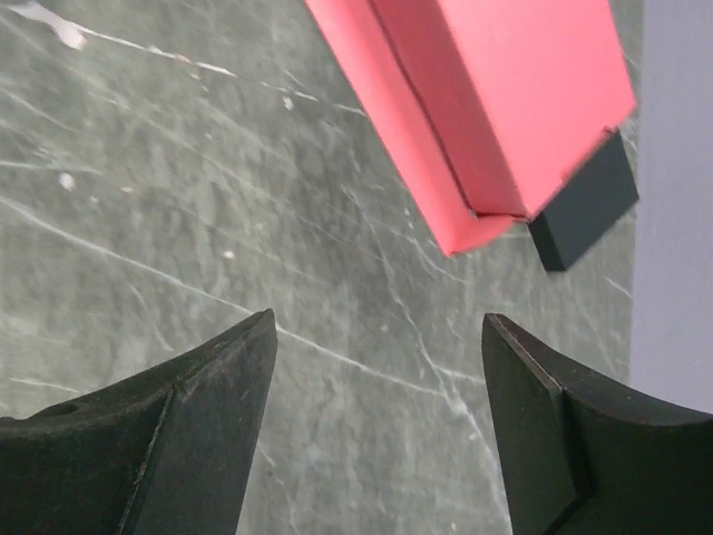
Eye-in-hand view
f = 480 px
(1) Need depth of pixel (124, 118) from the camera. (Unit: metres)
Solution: 0.287 metres.
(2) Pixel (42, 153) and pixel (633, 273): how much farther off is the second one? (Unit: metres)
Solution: 0.289 metres.
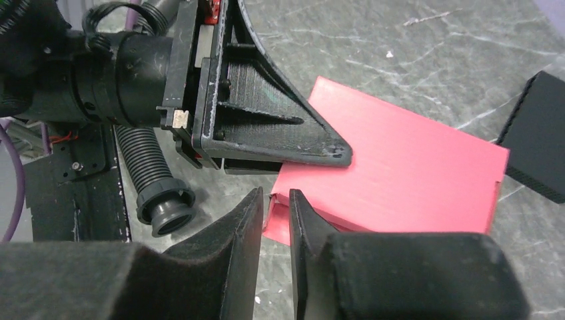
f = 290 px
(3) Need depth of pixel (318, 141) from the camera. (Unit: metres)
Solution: 0.165 metres.
